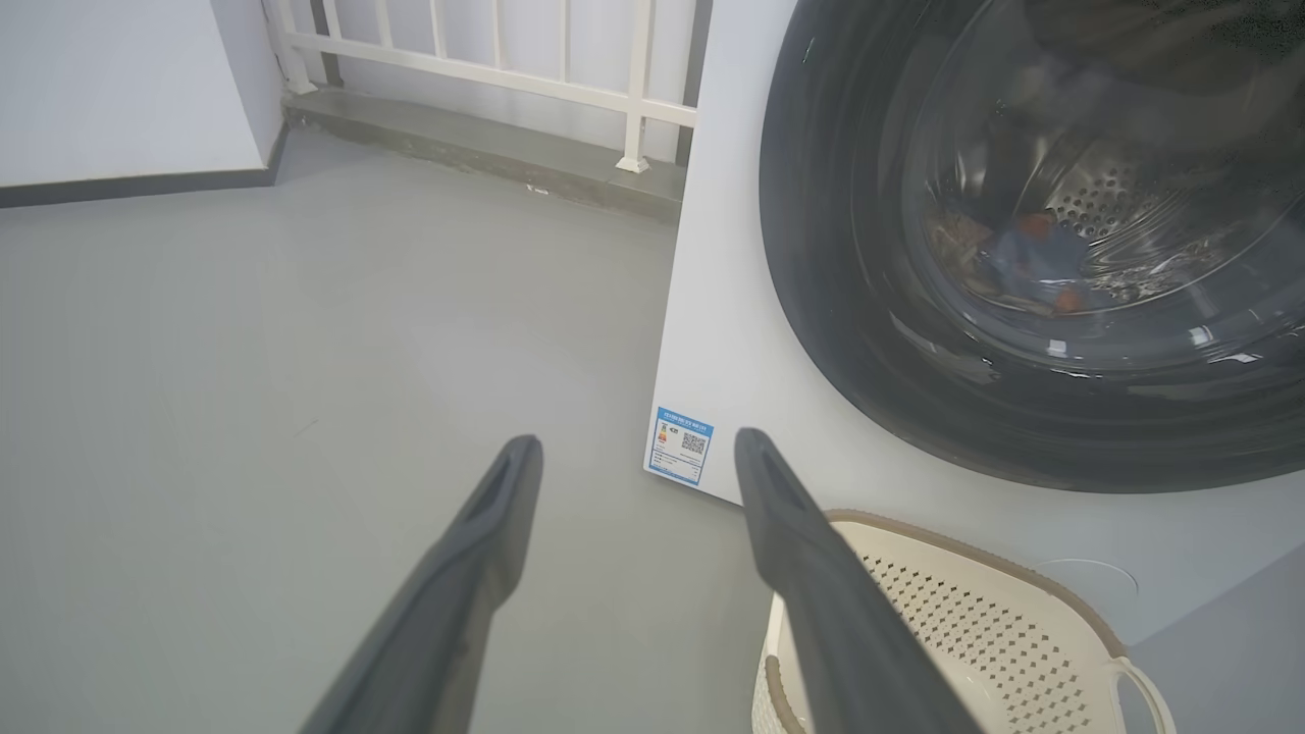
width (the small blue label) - 0.06 meters
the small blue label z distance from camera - 0.57 meters
